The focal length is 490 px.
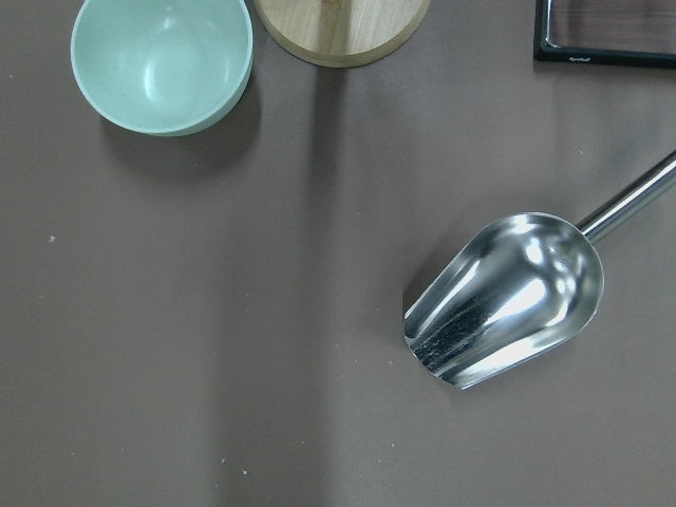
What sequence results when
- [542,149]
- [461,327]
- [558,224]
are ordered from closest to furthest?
[558,224]
[461,327]
[542,149]

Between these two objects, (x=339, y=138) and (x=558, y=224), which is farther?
(x=339, y=138)

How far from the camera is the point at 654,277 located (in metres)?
0.379

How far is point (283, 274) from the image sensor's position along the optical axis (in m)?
0.394

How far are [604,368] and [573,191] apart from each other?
0.139 m

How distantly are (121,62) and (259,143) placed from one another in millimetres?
124

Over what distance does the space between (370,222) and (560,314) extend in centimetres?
15.7

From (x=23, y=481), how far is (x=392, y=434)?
30.0 centimetres

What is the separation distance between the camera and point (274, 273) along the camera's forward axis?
0.394m

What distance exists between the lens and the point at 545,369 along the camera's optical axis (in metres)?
0.378

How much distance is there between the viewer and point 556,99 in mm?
393

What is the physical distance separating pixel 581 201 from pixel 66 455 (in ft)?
1.508

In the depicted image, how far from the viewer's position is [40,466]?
1.287 feet

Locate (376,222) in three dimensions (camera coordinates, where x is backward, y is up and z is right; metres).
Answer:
(-0.393, 0.024, 0.030)

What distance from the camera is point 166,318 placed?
15.59 inches

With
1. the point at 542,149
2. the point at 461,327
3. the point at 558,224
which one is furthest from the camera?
the point at 542,149

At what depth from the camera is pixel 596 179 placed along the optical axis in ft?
1.269

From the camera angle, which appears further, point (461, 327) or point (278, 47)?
point (278, 47)

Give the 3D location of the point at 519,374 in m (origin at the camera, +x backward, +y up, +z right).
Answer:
(-0.379, -0.095, 0.139)

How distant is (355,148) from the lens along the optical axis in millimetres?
398

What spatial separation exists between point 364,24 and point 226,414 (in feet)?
1.088

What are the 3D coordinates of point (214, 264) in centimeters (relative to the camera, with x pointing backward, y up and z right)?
(-39.7, -1.0, -10.1)

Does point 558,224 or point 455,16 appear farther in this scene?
point 455,16
